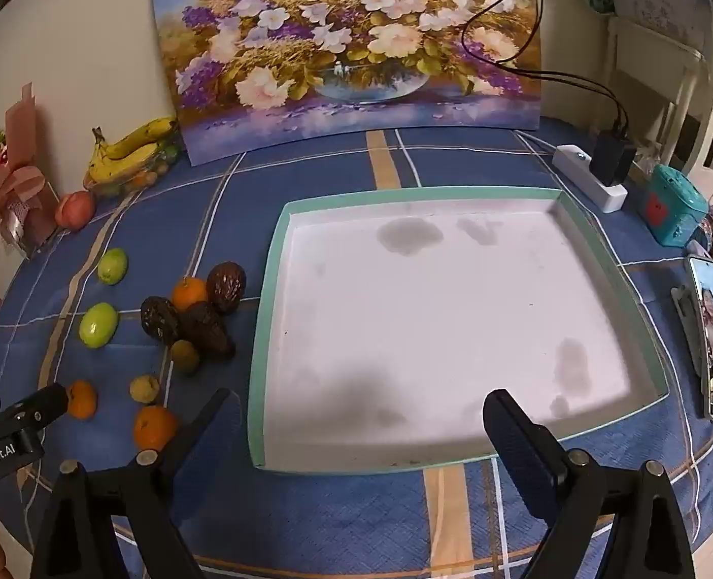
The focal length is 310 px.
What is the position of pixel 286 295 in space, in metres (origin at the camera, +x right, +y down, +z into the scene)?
(-0.057, 0.004, 0.251)

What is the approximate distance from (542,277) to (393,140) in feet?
0.91

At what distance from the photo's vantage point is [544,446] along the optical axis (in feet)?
0.21

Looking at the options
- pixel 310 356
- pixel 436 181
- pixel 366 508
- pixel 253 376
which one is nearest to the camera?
pixel 366 508

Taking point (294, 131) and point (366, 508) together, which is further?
point (294, 131)

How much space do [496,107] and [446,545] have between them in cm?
53.9

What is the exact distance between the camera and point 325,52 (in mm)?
346

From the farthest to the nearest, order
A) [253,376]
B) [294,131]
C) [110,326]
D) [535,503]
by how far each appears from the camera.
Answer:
[294,131] > [110,326] > [253,376] > [535,503]

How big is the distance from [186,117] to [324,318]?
41.7 cm

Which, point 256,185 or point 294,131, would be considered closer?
point 256,185

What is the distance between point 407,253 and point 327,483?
0.629 ft

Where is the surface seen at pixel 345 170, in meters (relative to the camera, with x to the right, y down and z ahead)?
(-0.013, -0.142, 0.353)

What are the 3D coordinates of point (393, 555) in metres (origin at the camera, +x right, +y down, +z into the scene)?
(0.021, 0.153, 0.129)

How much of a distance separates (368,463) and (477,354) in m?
0.10

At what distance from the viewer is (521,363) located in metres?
0.19

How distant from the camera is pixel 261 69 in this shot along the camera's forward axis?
355mm

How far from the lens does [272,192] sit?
34.7 centimetres

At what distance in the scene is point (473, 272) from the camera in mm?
246

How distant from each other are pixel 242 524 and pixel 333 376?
0.12 metres

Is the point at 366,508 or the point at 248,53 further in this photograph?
the point at 248,53

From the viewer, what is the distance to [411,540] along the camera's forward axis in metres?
0.13

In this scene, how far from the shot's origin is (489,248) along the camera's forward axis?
0.859 ft

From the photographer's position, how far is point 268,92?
38.0 cm
